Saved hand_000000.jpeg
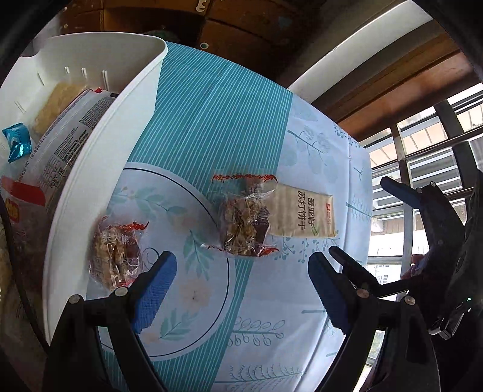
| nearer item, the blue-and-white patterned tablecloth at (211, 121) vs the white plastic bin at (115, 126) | the white plastic bin |
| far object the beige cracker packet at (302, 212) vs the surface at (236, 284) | the beige cracker packet at (302, 212) |
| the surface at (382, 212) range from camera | 339 millimetres |
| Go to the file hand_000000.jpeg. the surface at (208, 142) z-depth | 187 millimetres |
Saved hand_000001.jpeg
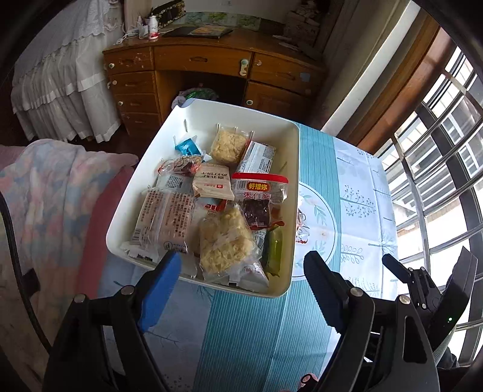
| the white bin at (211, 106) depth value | 333 millimetres |
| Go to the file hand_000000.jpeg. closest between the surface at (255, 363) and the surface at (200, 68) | the surface at (255, 363) |
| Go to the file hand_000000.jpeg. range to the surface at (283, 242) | 199 millimetres |
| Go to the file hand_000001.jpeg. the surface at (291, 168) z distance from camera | 314 millimetres |
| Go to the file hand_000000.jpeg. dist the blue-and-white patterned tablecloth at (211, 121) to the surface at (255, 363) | 291 millimetres |
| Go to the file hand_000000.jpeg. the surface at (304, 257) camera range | 208 millimetres |
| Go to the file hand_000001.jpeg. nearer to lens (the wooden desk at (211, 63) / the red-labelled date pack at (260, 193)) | the red-labelled date pack |
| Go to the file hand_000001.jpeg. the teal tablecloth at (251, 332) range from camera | 248 millimetres |
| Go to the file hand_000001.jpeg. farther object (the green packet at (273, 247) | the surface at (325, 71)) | the surface at (325, 71) |
